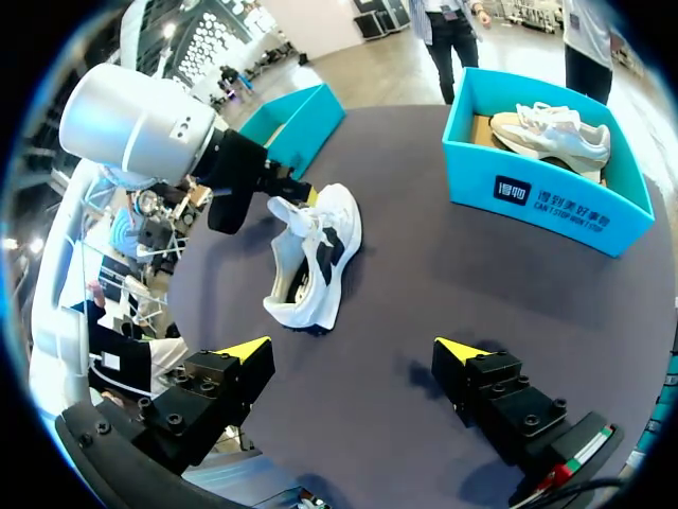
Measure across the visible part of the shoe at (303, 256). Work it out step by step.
Physical size ≈ 13.3 cm
Opposite edges: (275, 255), (350, 259)
Size in pixels = √((350 − 275)² + (259 − 255)²) = 75 px
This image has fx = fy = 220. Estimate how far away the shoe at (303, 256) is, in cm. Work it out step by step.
Depth = focal length × physical size ÷ size in pixels = 220 × 13.3 ÷ 75 = 39.0 cm
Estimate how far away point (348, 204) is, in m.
0.404
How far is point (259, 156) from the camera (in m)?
0.226
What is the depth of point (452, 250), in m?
0.340
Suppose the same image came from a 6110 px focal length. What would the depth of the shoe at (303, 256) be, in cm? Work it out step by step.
Depth = focal length × physical size ÷ size in pixels = 6110 × 13.3 ÷ 75 = 1083.5 cm
